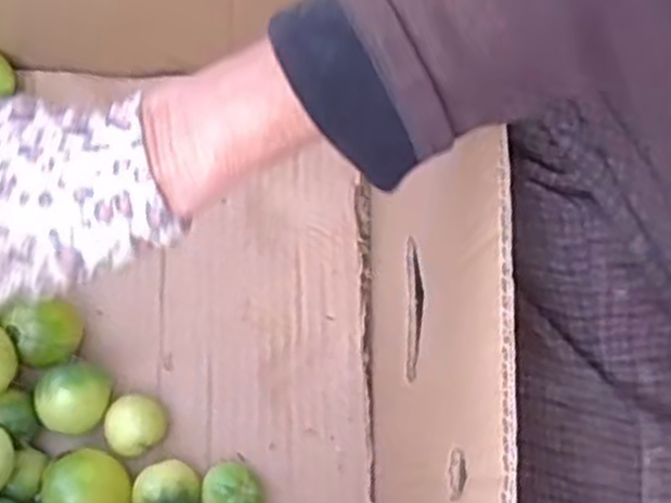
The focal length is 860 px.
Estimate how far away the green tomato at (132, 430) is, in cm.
48.5
